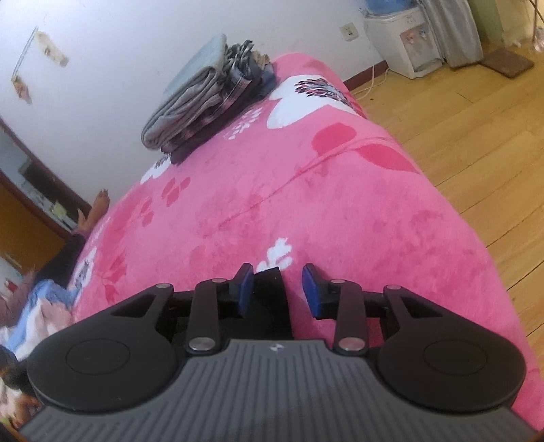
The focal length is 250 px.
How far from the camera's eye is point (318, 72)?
1.272 ft

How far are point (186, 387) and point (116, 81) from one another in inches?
66.22

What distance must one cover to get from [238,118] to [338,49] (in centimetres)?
113.9

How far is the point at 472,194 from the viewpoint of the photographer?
0.595 metres

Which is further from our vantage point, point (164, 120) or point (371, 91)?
point (371, 91)

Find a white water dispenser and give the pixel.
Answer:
(401, 37)

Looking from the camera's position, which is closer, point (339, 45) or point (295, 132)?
point (295, 132)

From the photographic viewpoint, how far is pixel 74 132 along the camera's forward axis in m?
1.332

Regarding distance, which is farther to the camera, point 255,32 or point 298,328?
point 255,32

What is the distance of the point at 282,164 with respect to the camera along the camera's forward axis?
227 millimetres

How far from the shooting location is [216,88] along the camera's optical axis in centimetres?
36.1

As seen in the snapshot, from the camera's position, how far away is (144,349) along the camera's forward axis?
0.052 metres

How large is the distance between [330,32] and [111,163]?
164.5 cm

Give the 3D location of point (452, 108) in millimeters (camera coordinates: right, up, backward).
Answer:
(717, 443, -795)

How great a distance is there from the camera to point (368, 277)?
128 millimetres

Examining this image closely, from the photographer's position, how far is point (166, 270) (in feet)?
0.836

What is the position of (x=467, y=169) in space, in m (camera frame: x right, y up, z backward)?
(0.610, 0.154, -0.643)

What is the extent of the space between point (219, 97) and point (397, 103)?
0.993 meters
